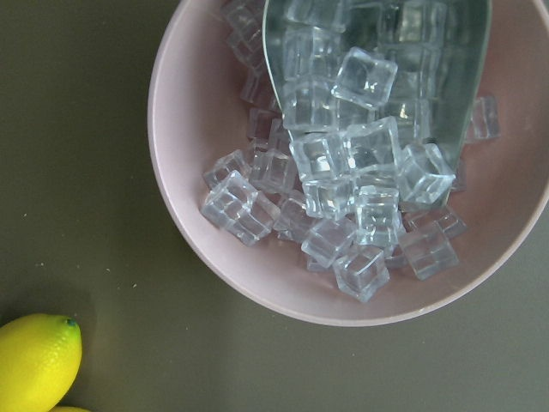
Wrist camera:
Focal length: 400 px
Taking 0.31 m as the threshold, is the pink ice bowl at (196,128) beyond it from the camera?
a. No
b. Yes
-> a
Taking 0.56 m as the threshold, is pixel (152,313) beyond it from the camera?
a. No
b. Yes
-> a
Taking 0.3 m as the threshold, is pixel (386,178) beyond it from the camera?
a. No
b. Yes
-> a
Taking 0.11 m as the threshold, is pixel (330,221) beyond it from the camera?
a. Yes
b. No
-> a
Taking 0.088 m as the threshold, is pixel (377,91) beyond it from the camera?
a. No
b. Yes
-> b
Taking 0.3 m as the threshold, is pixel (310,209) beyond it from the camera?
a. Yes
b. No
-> b
